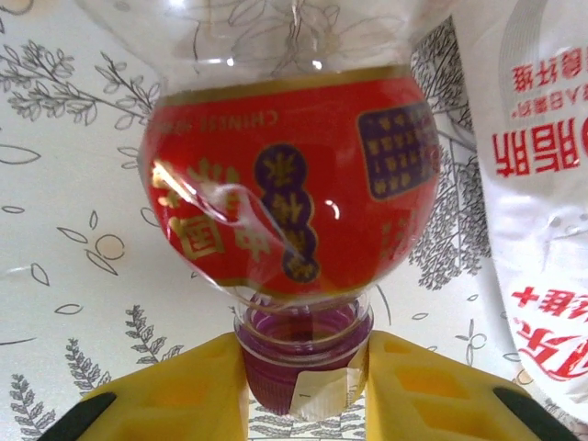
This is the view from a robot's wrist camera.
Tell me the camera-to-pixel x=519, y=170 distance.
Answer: 3.7 in.
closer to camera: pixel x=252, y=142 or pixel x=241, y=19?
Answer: Pixel x=252, y=142.
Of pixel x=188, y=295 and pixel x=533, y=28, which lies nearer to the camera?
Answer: Pixel x=533, y=28.
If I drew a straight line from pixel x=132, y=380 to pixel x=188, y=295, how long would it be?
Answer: 1.5 in.
